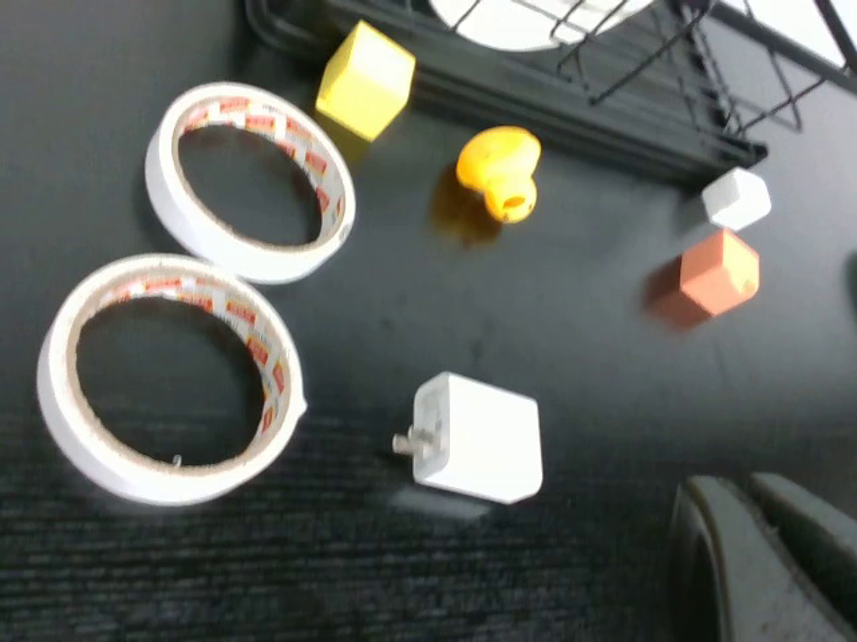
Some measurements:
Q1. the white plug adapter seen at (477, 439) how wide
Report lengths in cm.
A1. Approximately 6.1cm.

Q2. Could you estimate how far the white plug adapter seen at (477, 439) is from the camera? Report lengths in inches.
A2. Around 14.0in.

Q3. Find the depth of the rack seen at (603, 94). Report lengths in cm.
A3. It's 56.0cm away.

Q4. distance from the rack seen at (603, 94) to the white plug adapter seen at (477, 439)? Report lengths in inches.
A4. Straight line: 12.2in.

